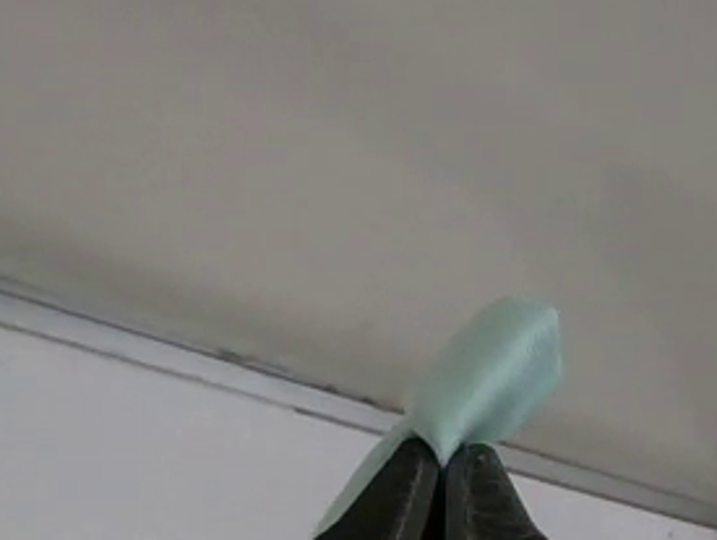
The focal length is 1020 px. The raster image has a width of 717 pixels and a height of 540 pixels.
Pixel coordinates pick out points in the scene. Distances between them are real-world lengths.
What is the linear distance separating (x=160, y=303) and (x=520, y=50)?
302mm

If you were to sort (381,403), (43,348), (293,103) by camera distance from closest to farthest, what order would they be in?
(293,103) → (43,348) → (381,403)

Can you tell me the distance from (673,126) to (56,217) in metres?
0.369

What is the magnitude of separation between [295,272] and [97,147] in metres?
0.154

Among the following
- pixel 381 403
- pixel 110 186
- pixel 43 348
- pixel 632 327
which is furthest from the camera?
pixel 381 403

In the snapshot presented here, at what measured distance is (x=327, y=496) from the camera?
2.352 ft

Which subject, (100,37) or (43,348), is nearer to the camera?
(100,37)

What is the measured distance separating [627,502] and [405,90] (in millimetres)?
513

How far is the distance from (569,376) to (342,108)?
1.103 feet

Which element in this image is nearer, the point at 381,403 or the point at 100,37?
the point at 100,37

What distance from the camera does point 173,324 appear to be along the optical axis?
2.353 feet

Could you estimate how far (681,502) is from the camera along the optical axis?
0.958 metres

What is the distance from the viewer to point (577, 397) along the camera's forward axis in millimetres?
825

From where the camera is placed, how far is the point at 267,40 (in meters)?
0.535

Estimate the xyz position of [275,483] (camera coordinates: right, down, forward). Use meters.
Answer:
(-0.056, 0.146, 0.697)

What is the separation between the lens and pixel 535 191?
24.85 inches

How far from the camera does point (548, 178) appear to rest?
62.3 centimetres

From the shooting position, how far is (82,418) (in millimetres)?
644

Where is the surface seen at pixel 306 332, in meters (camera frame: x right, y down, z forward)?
(-0.035, 0.045, 0.734)

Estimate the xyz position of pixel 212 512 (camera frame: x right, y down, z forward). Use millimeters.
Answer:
(-92, 155, 657)

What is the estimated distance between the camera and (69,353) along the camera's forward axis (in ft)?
2.189

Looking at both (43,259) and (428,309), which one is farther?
(428,309)

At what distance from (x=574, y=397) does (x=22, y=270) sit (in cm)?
43.1
